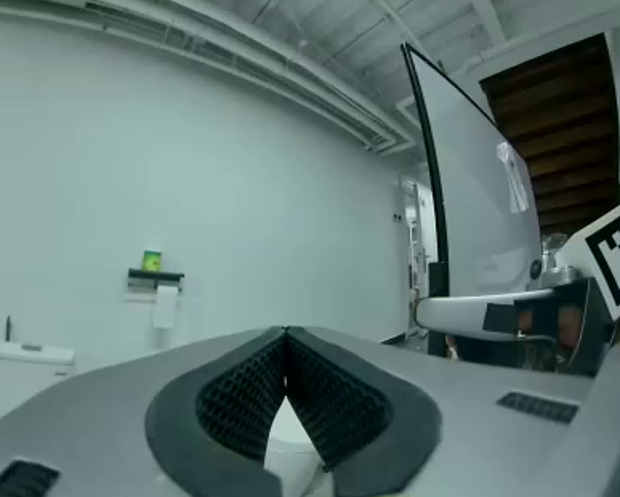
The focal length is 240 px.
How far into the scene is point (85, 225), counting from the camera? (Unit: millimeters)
Looks like 934 mm.

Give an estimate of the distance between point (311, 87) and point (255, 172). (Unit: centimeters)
Around 82.5 cm, point to point.

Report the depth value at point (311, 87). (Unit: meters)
Looks like 1.635 m.

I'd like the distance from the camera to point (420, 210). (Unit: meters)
Close to 3.188 m.

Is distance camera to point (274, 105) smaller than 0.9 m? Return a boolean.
false

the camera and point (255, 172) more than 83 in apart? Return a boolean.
false

